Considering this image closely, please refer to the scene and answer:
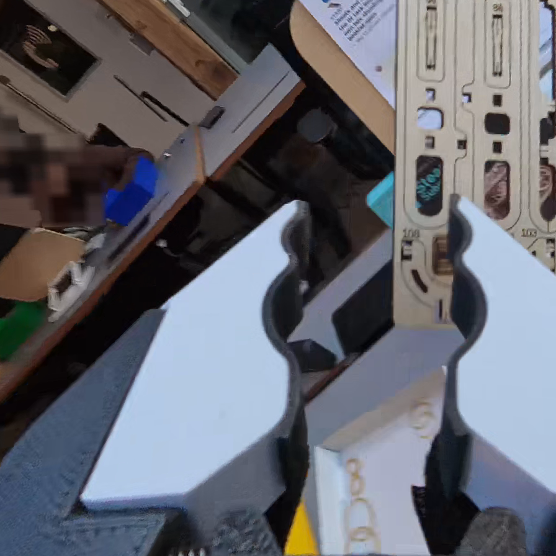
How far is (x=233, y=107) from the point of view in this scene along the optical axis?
2.104 m

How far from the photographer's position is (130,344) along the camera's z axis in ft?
0.308

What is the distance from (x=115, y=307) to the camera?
7.201ft

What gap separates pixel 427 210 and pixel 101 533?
0.399 feet

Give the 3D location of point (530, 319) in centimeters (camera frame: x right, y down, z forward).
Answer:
(4.6, 0.7, 8.3)

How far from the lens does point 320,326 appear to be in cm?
77.1

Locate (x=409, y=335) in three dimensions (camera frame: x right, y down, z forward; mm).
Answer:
(172, 71, 615)

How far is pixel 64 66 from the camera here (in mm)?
4402

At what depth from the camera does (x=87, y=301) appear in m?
1.987

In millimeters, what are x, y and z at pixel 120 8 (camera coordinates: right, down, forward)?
(-701, -1285, 2496)

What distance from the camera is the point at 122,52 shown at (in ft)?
14.401

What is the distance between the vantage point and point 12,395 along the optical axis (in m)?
2.592

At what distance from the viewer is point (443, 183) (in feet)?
0.501
